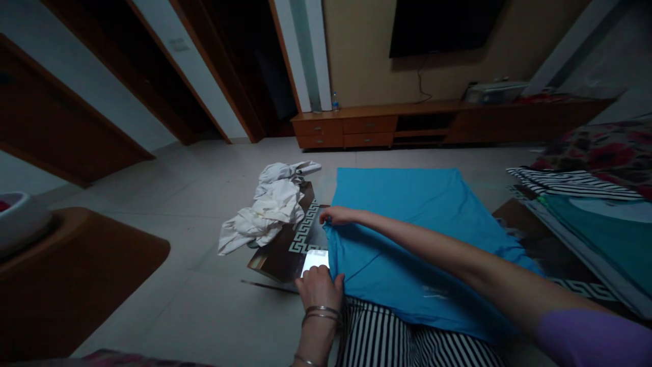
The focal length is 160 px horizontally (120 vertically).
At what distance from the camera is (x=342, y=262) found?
1.270ft

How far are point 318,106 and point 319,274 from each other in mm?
2019

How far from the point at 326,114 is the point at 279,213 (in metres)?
1.794

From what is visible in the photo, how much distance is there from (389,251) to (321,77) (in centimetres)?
199.8

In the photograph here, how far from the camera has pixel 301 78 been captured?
1549mm

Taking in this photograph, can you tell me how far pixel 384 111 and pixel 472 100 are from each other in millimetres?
709

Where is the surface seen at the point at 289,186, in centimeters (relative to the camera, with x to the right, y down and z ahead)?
(-14.7, -1.1, 60.4)

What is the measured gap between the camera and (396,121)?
1.527 meters

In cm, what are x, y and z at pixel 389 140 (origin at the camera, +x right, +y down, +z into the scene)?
(65.3, -68.4, 170.9)

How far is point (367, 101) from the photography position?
163.2cm

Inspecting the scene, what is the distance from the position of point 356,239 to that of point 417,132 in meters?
1.660

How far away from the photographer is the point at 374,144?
1785mm

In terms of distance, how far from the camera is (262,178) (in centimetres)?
62.4

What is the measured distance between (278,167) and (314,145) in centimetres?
133.9

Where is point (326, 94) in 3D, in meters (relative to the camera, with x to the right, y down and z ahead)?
(-0.021, -1.306, 1.657)

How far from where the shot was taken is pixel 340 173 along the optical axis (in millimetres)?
718

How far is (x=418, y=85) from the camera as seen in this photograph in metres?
1.513

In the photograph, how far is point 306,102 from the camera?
173.3 centimetres
